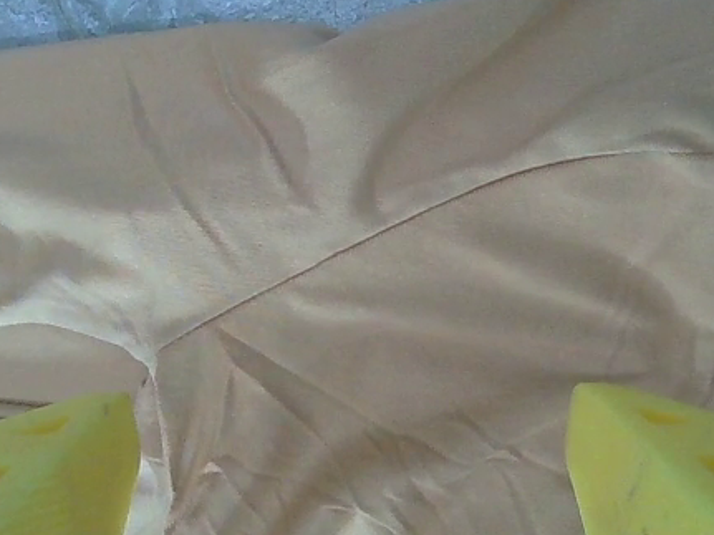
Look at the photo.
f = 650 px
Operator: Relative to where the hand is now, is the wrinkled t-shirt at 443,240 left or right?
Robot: right
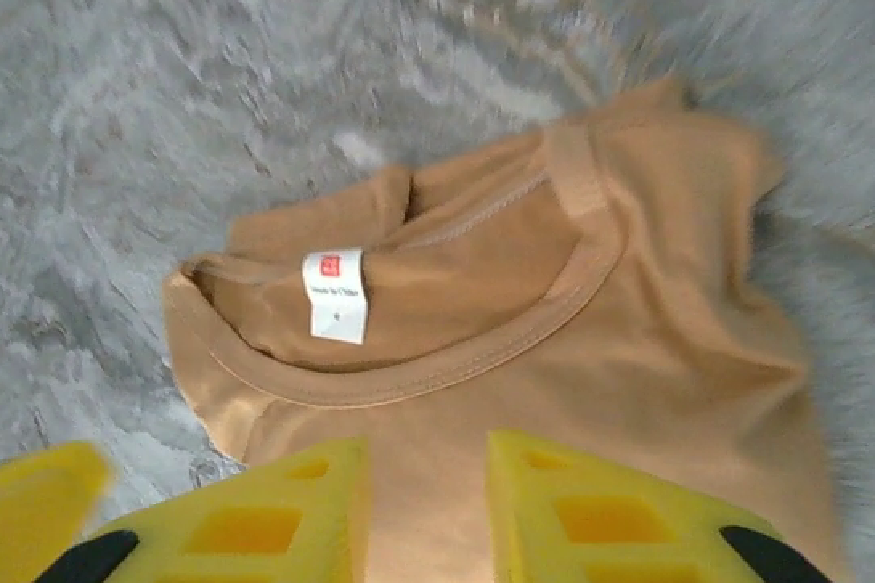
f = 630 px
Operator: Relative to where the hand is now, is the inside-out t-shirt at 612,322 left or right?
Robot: right
